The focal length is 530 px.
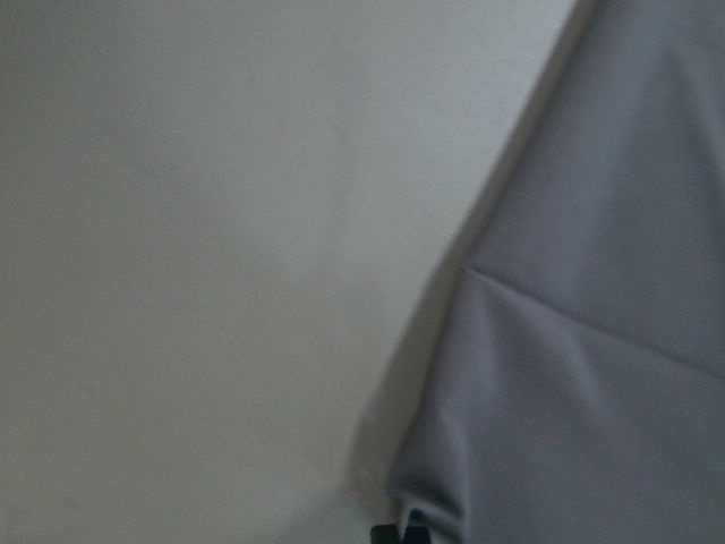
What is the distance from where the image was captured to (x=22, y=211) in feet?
0.572

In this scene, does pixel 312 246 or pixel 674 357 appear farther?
pixel 674 357

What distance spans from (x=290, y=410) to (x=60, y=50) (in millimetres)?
149

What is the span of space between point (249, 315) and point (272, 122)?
0.236ft

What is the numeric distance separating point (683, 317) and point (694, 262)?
0.085ft

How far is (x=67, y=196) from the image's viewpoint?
0.584 feet

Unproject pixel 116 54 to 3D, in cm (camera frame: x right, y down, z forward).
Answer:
(-8.4, -7.5, 18.0)

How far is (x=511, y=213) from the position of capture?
221 mm

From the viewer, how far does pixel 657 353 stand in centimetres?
22.5

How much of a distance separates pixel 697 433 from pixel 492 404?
0.092 meters

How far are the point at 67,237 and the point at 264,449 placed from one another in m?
0.103

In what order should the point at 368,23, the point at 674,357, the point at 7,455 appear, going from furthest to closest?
the point at 674,357 > the point at 368,23 > the point at 7,455

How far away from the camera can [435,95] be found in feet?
0.697

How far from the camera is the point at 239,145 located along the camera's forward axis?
0.632 feet

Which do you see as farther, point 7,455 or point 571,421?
point 571,421

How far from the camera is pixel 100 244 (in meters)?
0.181

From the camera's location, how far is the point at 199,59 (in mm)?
187

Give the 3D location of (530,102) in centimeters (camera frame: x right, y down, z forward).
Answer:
(7.1, -7.4, 22.5)

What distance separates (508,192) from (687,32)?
11.9 centimetres

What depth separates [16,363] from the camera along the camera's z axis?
0.176 meters

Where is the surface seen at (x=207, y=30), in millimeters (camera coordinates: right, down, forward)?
(-55, -87, 187)

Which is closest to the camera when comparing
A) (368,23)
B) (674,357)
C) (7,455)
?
(7,455)

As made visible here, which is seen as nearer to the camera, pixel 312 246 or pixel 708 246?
pixel 312 246
